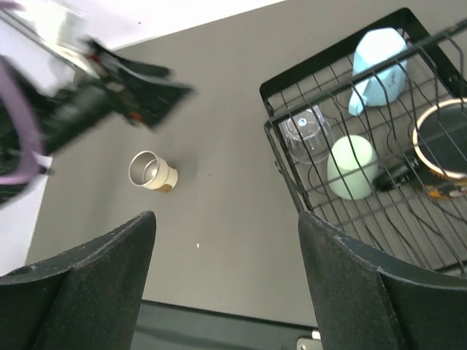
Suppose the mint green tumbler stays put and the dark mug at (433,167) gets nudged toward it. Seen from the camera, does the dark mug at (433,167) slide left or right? left
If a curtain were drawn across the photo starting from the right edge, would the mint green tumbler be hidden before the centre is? yes
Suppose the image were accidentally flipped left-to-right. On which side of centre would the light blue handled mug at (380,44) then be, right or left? left
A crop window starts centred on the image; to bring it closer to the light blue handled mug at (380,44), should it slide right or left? right
